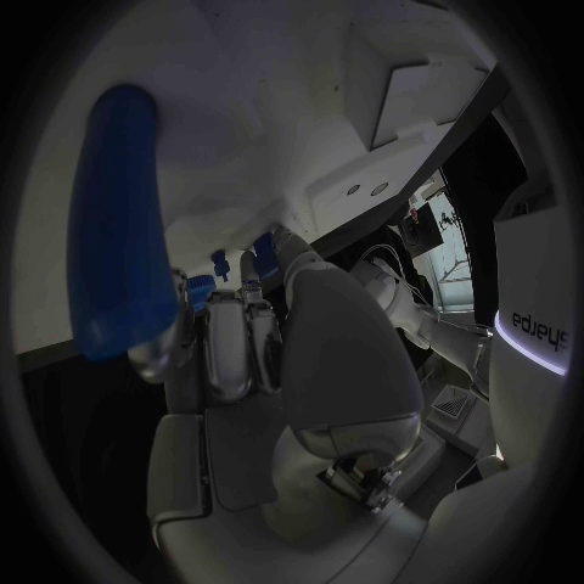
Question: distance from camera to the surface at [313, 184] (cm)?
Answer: approx. 10.5 cm

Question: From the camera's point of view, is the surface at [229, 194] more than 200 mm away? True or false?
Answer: false

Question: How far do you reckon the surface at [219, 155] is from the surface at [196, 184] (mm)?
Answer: approx. 15 mm

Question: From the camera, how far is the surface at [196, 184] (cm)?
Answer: approx. 5.8 cm

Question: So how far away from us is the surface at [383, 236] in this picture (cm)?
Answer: approx. 124.9 cm

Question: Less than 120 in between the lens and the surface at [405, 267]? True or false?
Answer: true

